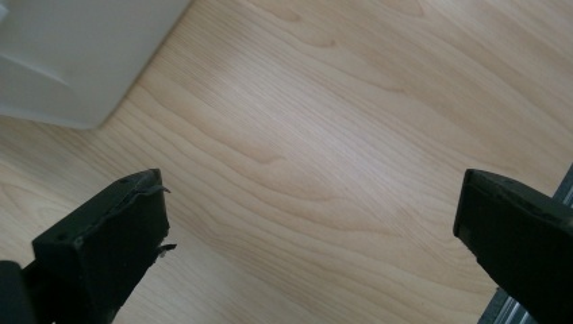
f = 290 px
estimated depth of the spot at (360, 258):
220 mm
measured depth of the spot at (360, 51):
226 mm
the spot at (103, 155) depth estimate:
210 mm
